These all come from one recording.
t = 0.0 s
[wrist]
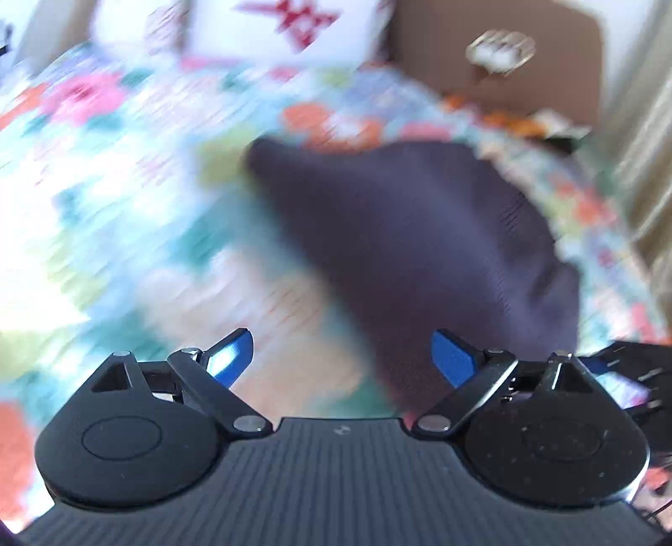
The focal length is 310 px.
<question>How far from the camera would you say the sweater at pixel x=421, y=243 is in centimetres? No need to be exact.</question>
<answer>~24 cm.</answer>
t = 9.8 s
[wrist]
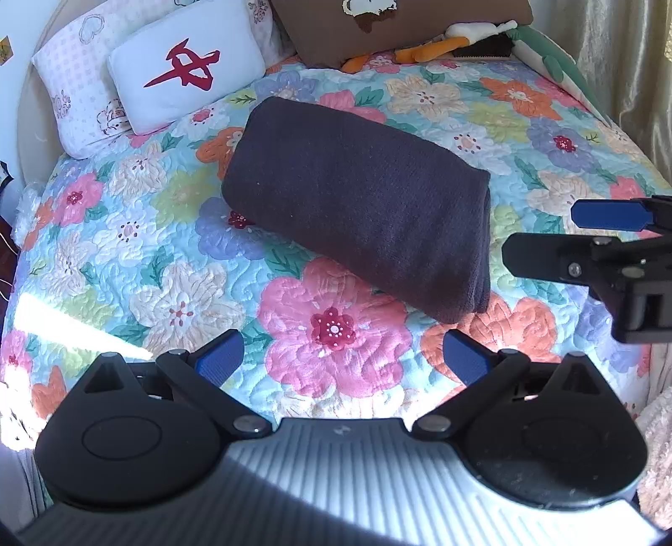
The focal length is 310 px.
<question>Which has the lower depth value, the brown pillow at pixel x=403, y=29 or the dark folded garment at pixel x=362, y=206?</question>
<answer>The dark folded garment.</answer>
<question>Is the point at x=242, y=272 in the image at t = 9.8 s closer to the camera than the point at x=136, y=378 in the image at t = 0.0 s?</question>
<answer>No.</answer>
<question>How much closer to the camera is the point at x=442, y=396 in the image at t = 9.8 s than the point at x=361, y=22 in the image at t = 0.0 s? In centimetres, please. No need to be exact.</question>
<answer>20 cm.</answer>
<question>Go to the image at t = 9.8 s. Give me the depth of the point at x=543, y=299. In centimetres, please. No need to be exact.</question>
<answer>~31 cm.</answer>
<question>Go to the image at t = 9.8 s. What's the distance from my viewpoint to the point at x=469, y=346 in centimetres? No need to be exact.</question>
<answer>~11 cm.</answer>
